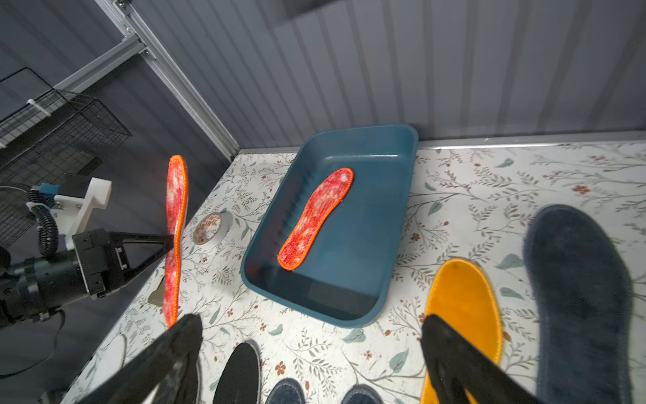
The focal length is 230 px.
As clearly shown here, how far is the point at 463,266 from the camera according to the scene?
312 millimetres

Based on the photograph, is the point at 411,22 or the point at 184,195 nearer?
the point at 184,195

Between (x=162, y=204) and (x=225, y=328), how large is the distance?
1.435ft

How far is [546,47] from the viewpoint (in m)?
0.302

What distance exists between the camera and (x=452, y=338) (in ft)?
0.251

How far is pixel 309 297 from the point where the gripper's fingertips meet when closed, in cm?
29.9

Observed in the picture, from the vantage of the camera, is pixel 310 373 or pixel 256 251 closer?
pixel 310 373

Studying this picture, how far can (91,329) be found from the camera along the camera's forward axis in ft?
1.845

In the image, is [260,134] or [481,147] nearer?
[481,147]

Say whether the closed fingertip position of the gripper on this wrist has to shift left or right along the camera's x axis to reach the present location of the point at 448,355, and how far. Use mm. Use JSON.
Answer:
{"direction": "right", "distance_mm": 46}

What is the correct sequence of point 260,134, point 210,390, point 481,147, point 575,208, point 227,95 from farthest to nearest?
point 260,134, point 227,95, point 481,147, point 210,390, point 575,208

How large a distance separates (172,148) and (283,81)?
1.326 ft

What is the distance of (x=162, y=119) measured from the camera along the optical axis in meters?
0.661

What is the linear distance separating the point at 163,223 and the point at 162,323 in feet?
0.972

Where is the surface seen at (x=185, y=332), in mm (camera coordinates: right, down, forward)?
(-48, 47, 85)

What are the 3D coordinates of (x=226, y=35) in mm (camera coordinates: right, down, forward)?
(-194, -341, 508)

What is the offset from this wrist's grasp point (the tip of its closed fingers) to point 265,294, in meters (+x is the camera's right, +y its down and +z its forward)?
(-0.071, 0.082, 0.241)

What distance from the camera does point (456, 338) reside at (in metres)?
0.076

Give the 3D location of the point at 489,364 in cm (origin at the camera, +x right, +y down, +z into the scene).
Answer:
(5.2, 4.5, 6.6)

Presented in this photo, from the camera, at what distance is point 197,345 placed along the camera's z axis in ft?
0.308

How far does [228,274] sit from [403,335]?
0.354m

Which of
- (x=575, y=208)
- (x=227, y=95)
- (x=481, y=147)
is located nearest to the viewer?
(x=575, y=208)

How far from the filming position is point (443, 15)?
1.059ft

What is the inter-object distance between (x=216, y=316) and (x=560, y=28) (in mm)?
663

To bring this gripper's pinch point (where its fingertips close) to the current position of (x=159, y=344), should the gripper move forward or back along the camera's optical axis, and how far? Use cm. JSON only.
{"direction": "back", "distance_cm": 2.0}

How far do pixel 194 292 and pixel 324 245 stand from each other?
30.8 cm

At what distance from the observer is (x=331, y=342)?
32.8cm
